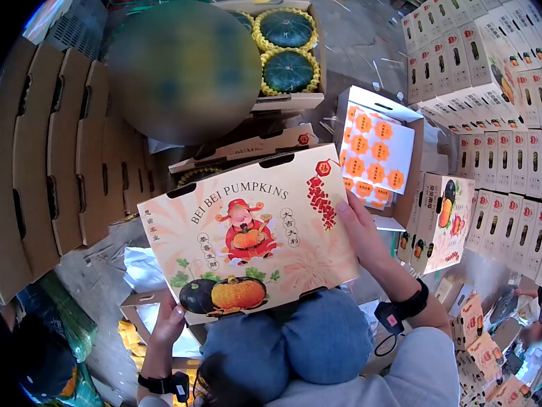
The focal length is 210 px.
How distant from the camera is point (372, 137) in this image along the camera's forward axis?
524mm

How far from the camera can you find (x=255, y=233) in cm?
28.8

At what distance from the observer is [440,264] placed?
19.21 inches

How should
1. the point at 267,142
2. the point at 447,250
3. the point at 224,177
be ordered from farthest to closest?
1. the point at 447,250
2. the point at 267,142
3. the point at 224,177

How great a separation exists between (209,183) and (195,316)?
8.72 inches

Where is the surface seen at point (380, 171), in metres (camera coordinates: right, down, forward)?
(0.309, -0.092, 0.530)

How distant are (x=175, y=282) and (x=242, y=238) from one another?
5.35 inches

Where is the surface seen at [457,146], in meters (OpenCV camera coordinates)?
(0.735, -0.237, 0.553)

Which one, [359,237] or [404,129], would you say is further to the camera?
[404,129]

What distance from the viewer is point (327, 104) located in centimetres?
53.1

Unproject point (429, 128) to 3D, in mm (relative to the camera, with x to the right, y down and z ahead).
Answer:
(548, -272, 538)

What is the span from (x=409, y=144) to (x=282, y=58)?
46.3cm

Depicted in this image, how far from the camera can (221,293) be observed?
296 mm

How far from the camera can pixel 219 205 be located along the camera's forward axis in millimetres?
280

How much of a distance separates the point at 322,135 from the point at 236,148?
26.7cm

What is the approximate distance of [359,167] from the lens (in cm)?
53.7

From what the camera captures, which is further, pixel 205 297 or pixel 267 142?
pixel 267 142

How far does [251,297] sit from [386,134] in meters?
0.547

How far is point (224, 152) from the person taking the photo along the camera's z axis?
0.401 metres

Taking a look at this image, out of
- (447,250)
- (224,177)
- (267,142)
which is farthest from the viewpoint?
(447,250)

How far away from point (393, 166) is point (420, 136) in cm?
13.7

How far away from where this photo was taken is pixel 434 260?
478mm
